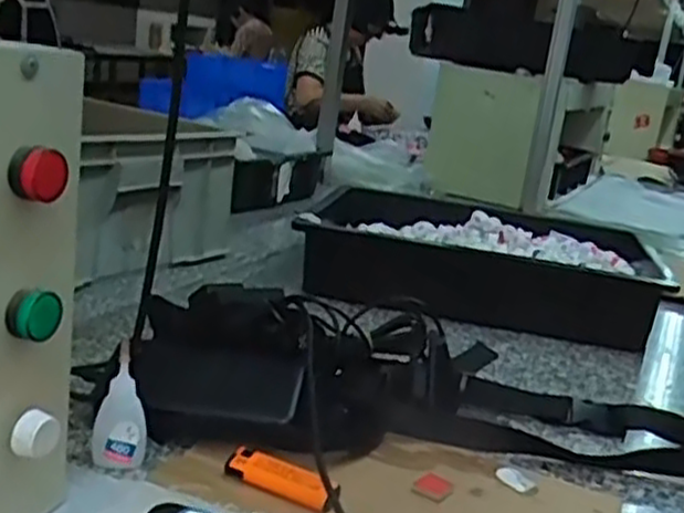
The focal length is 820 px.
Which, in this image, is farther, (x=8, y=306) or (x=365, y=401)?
(x=365, y=401)

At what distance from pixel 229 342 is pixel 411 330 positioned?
0.517ft

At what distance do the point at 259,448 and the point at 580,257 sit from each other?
2.160ft

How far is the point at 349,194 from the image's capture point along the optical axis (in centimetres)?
127.2

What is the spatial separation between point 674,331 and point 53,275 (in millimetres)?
936

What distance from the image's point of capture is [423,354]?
0.720 m

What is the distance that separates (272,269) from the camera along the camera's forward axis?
44.33 inches

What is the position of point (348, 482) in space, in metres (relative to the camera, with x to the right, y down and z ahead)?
(0.005, 0.157, 0.573)

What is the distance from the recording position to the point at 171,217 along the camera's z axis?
1.014m

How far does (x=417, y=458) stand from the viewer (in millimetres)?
628

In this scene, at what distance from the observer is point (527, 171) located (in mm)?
1884

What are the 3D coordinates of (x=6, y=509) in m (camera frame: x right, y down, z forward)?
(-0.191, 0.144, 0.481)

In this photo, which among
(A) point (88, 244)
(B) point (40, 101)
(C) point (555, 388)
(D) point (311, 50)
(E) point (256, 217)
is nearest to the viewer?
(B) point (40, 101)

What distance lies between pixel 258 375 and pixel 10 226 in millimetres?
267

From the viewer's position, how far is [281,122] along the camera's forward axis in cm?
175.1

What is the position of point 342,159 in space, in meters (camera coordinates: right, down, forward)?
(0.000, -0.217, 1.847)

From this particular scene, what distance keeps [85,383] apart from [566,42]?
109.7 cm

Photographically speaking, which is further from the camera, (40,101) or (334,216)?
(334,216)

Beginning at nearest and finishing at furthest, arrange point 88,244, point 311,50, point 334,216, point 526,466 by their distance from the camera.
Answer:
point 526,466 → point 88,244 → point 334,216 → point 311,50

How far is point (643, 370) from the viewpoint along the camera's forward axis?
90.3cm

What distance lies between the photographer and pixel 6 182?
1.388ft

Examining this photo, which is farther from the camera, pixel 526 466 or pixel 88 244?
pixel 88 244

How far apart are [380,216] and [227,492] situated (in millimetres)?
731
